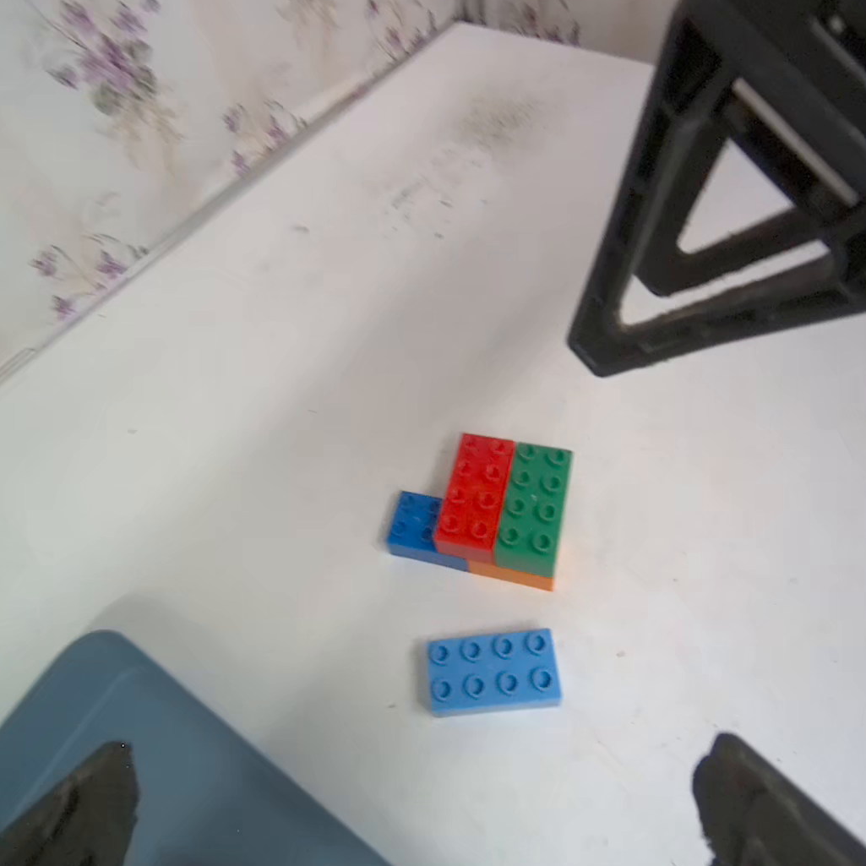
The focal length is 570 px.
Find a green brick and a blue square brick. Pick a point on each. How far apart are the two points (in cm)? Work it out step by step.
Green brick: at (541, 469), depth ≈ 30.9 cm
Blue square brick: at (496, 670), depth ≈ 28.2 cm
Gap across the image ≈ 9.6 cm
Depth gap = 30.9 - 28.2 = 2.7 cm
Distance = √(gap across the image² + depth gap²) = √(9.6² + 2.7²) = 10.0 cm
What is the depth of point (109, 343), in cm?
48.5
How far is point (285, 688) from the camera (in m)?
0.31
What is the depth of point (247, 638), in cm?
33.0
